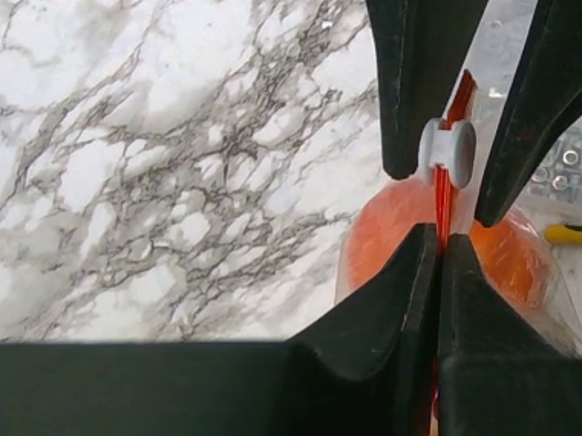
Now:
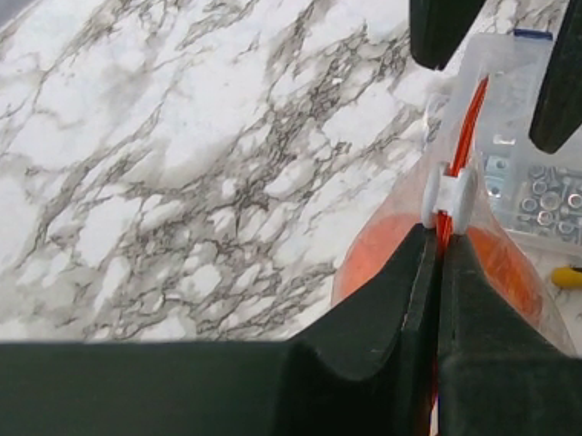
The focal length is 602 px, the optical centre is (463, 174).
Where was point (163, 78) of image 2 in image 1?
[142, 16]
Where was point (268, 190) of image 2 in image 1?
[257, 138]
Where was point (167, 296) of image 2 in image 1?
[155, 243]
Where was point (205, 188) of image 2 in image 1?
[191, 134]
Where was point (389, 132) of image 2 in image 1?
hidden
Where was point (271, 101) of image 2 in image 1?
[258, 44]
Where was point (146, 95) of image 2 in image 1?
[124, 33]
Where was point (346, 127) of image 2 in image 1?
[337, 74]
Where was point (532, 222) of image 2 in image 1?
hidden
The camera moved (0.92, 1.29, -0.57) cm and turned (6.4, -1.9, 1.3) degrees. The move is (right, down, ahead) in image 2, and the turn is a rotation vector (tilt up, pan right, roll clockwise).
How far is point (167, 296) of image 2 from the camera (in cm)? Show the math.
Match in image 1: (155, 243)
Lens distortion: small
Without the rotation = (155, 243) rotated by (-6.4, 1.9, -1.3) degrees = (176, 317)
Shift in y = 317 - 296 = 21 px
Pixels from centre = 317 - 174 = 143 px
Depth = (focal length × move down - pixels from centre × move ahead) / shift = (602 × 1.29 - 143 × (-0.57)) / 21 = (776.58 - (-81.51)) / 21 = 858.09 / 21 = 40.9 cm
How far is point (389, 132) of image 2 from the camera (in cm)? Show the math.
Match in image 1: hidden, so can't triangulate
Estimated depth ≈ 43.3 cm
